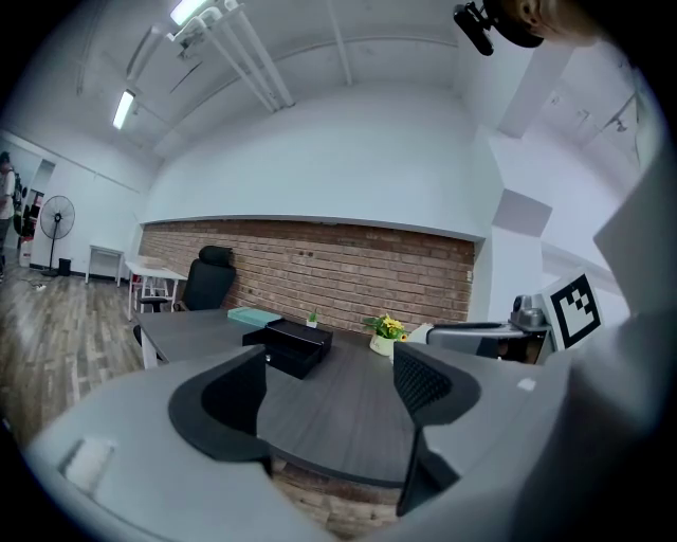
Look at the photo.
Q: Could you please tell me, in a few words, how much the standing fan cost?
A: Sorry, the photo can't show that.
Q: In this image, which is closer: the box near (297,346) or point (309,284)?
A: Between the box near (297,346) and point (309,284), the one closer to the camera is the box near (297,346).
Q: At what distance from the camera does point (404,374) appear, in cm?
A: Judging by eye, point (404,374) is 7.7 cm from the camera.
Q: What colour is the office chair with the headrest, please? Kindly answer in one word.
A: Black
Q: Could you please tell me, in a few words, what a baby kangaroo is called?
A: It's called a joey.
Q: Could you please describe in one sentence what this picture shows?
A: A wide-angle view of a bright room with white walls and a strip of brick, where a dark desk holds a black tray-like container and potted plants, with a gripper's fingers in the foreground.
